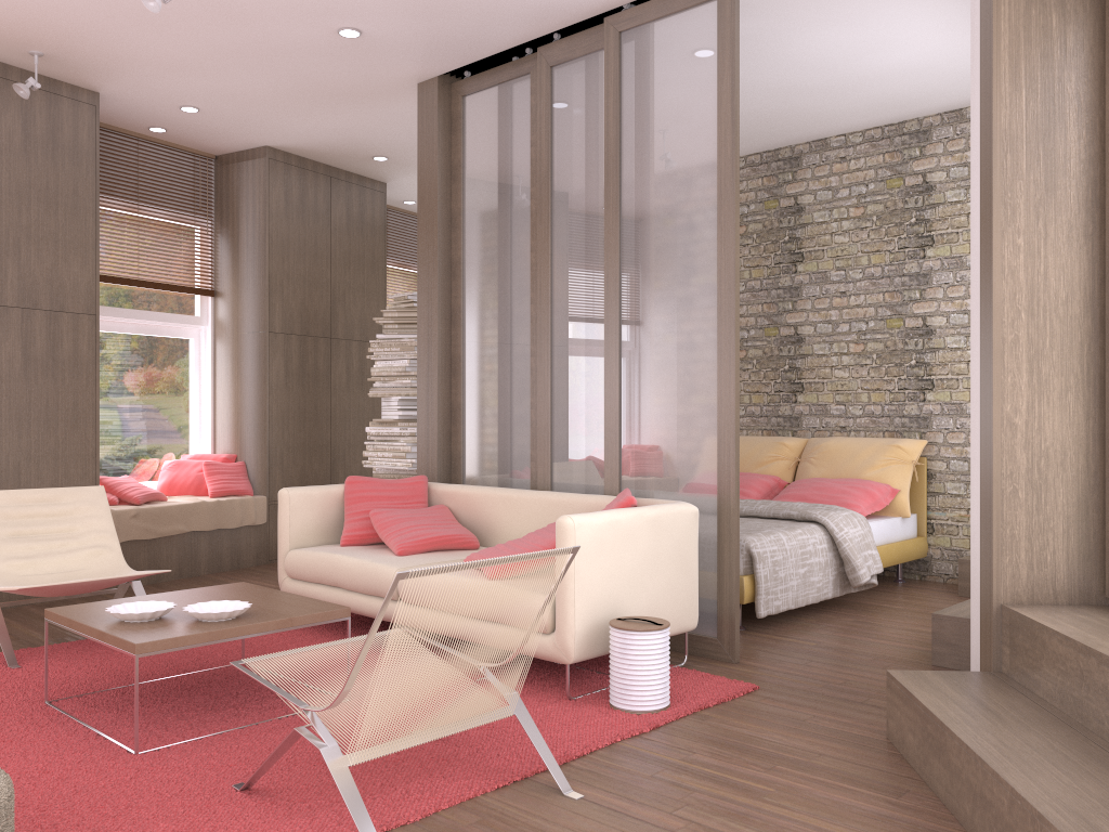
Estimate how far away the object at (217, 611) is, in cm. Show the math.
Endpoints: (184, 608), (249, 608)
True size: about 24.6 cm
Size in the image = 249 - 184 = 65 px
Focal length: about 960 px
Distance from the camera = focal length * true size / size in the image = 960 * 24.6 / 65 = 363.3 cm
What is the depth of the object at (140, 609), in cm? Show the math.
Endpoints: (106, 610), (175, 606)
True size: about 26.0 cm
Size in the image = sqrt((175 - 106)^2 + (610 - 606)^2) = 69 px
Distance from the camera = focal length * true size / size in the image = 960 * 26.0 / 69 = 361.7 cm
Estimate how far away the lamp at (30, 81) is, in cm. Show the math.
Endpoints: (43, 53), (20, 97)
True size: about 28.2 cm
Size in the image = sqrt((43 - 20)^2 + (97 - 53)^2) = 50 px
Distance from the camera = focal length * true size / size in the image = 960 * 28.2 / 50 = 541.4 cm
